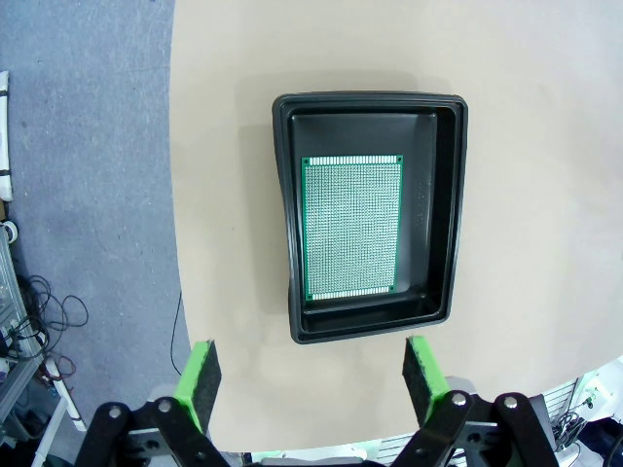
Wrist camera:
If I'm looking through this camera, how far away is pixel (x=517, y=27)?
24.0 cm

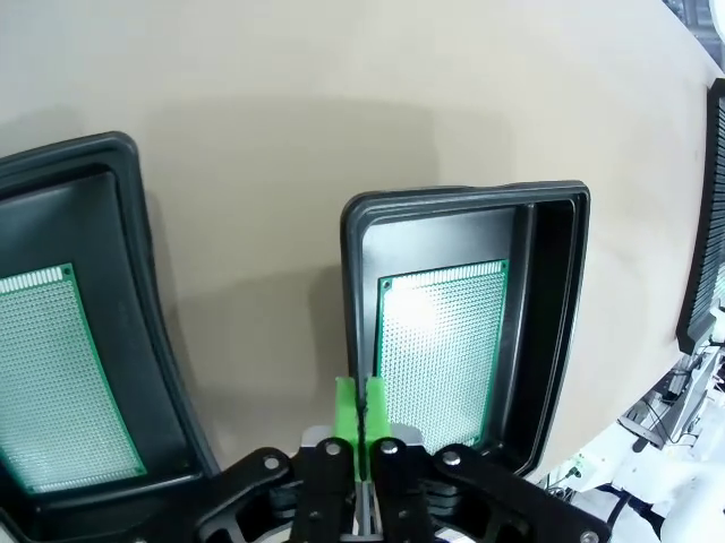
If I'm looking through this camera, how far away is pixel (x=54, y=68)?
11.6 cm

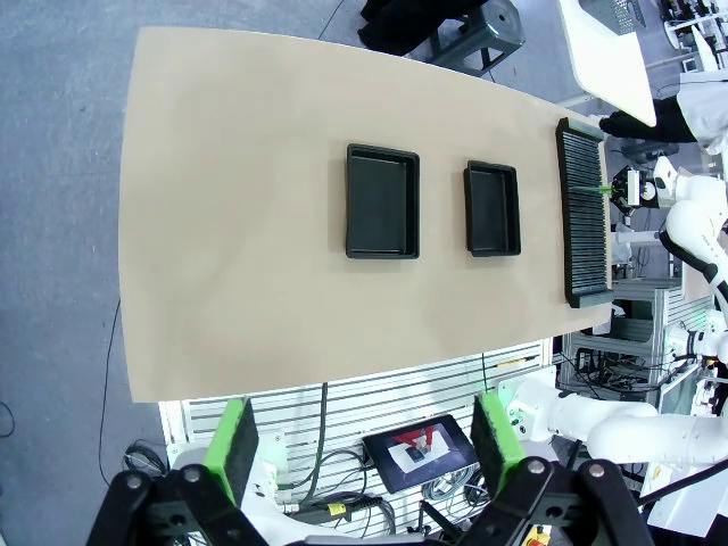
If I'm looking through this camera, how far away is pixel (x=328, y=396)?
82.6 cm

